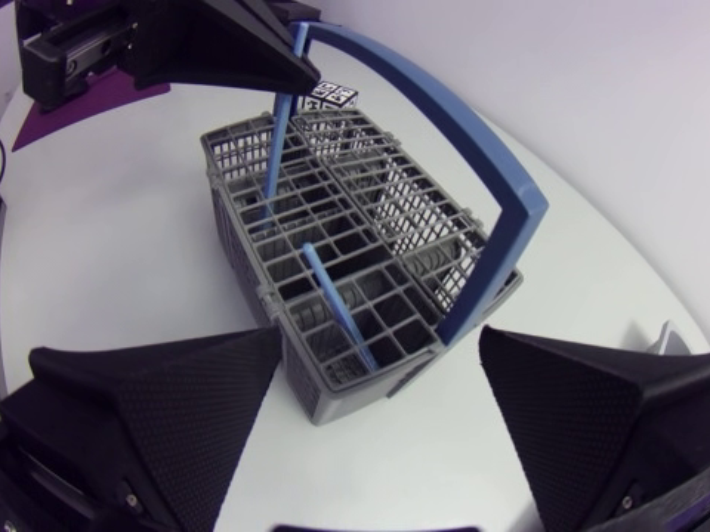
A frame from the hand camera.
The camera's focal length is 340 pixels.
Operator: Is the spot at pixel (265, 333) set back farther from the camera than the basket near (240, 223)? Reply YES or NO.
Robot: NO
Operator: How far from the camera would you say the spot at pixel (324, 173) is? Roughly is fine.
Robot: About 22 cm from the camera.
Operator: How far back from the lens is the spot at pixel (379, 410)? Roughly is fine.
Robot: Its depth is about 25 cm.
